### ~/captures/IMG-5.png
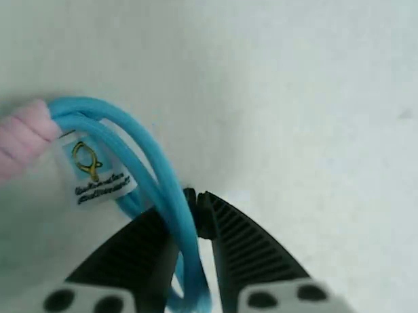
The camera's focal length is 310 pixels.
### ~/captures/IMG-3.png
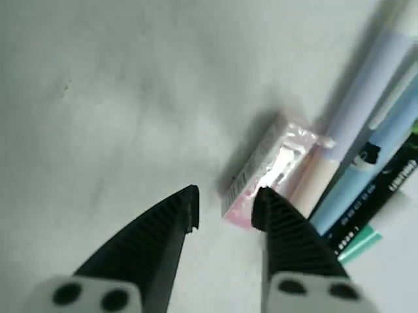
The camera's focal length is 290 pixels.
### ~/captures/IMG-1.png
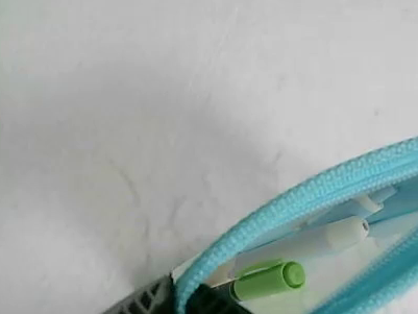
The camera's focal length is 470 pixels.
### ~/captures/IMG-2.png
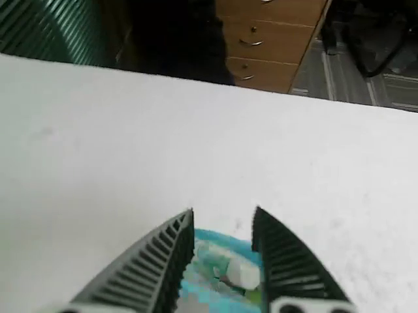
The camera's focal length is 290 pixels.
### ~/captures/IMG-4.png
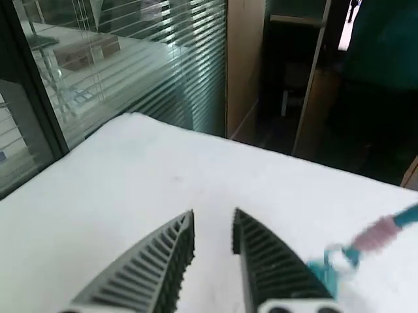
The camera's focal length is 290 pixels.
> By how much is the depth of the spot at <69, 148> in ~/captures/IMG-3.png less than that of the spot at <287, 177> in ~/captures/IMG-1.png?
17.6 centimetres
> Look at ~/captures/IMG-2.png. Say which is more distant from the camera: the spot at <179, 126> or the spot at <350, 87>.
the spot at <350, 87>
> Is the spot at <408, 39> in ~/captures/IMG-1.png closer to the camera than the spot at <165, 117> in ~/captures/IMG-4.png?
yes
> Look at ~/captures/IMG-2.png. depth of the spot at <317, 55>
about 165.3 centimetres
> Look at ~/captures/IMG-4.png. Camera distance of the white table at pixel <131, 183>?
about 49.9 centimetres
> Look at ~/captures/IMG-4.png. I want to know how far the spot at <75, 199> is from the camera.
about 47.1 centimetres
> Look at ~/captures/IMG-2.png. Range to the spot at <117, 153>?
about 42.0 centimetres
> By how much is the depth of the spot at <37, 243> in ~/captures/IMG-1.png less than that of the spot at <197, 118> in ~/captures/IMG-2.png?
16.2 centimetres
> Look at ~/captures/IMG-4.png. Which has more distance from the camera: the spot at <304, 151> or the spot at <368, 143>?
the spot at <304, 151>
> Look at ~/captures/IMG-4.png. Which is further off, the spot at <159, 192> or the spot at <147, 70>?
the spot at <147, 70>
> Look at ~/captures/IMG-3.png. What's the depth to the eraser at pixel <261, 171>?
about 14.9 centimetres
